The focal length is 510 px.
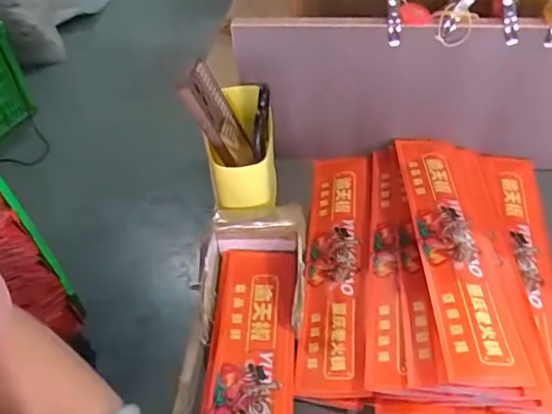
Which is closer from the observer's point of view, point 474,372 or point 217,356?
point 474,372

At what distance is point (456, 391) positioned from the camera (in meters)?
0.422

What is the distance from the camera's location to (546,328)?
0.491 metres

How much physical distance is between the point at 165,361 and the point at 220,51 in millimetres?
705

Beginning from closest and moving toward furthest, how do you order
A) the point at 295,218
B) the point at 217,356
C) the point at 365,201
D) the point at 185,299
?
the point at 217,356 → the point at 295,218 → the point at 365,201 → the point at 185,299

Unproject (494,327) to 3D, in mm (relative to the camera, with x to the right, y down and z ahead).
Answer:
(189, 104, 438)

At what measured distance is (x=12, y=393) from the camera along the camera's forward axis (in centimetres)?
33.9

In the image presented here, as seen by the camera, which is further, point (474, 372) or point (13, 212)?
point (13, 212)

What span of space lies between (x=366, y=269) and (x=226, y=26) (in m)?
0.471

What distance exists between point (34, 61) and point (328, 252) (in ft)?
7.289

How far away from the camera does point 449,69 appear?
0.582 meters

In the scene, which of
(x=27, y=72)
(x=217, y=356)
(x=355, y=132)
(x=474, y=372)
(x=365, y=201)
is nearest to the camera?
(x=474, y=372)

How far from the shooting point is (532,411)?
1.415ft

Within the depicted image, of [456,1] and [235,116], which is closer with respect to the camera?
[456,1]

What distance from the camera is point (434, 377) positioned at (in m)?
0.428

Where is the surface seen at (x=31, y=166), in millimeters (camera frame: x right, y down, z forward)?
(-850, -141, 1757)

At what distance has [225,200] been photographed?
0.559m

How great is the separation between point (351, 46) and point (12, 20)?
212.9cm

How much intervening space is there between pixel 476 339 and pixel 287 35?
0.371m

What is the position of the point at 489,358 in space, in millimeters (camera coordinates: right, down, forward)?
(176, 125, 416)

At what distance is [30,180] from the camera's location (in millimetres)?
1749

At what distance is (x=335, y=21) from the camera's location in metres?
0.578

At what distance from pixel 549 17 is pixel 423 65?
13.2 cm
